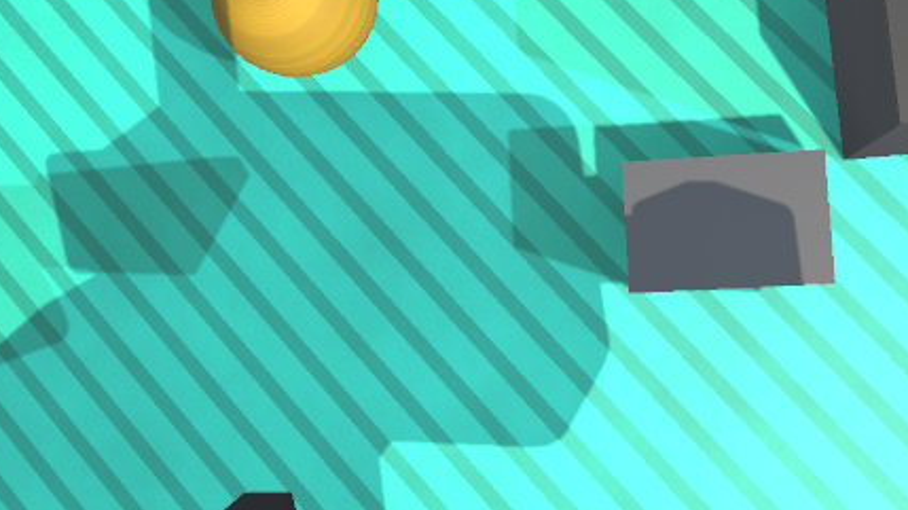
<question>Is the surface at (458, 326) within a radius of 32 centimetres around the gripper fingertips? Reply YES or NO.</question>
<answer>YES</answer>
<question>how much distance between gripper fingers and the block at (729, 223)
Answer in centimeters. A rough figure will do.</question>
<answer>14 centimetres</answer>
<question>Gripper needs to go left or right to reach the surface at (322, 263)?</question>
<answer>left</answer>
